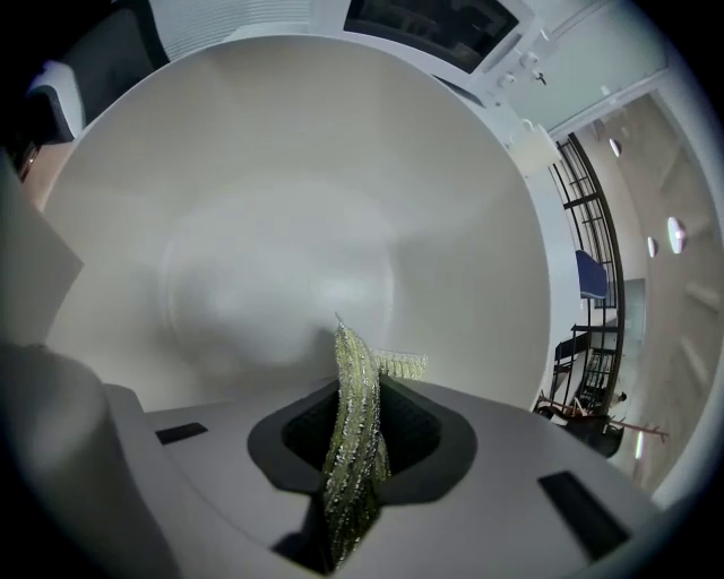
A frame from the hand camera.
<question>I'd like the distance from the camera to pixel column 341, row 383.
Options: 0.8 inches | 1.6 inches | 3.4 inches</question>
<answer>3.4 inches</answer>
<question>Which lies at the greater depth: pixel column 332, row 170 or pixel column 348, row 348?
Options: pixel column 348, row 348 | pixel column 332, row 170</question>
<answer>pixel column 332, row 170</answer>
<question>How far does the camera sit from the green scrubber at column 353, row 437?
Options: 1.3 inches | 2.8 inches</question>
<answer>2.8 inches</answer>
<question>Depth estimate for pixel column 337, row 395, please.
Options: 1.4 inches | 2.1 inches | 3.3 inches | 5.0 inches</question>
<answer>3.3 inches</answer>
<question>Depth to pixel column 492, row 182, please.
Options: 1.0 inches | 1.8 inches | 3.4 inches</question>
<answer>3.4 inches</answer>
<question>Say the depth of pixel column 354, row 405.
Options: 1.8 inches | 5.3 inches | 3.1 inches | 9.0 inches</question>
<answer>3.1 inches</answer>
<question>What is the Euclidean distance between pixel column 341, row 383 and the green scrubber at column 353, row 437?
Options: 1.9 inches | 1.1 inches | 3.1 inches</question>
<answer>1.1 inches</answer>
